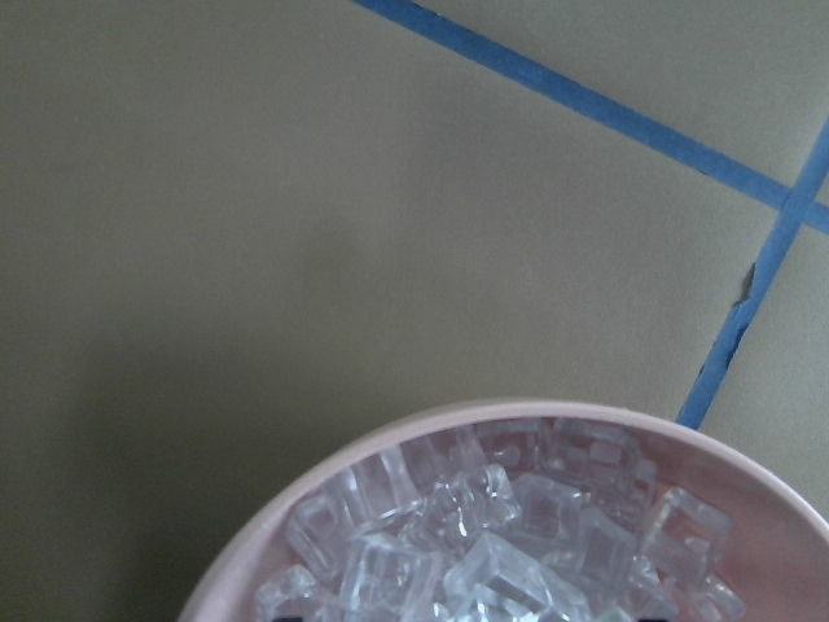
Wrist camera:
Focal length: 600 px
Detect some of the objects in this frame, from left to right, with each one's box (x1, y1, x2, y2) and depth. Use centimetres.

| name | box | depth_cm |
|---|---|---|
| pink bowl | [179, 400, 829, 622] | 18.3 |
| clear plastic cube | [285, 492, 354, 583] | 19.4 |
| clear plastic cube | [324, 446, 421, 526] | 18.9 |
| clear plastic cube | [339, 534, 442, 621] | 19.0 |
| clear plastic cube | [402, 464, 521, 555] | 19.3 |
| clear plastic cube | [443, 533, 589, 622] | 18.9 |
| clear plastic cube | [474, 417, 540, 474] | 20.6 |
| clear plastic cube | [504, 473, 583, 559] | 19.7 |
| clear plastic cube | [541, 419, 641, 495] | 20.0 |
| clear plastic cube | [620, 556, 679, 621] | 20.1 |
| clear plastic cube | [641, 487, 732, 586] | 20.3 |

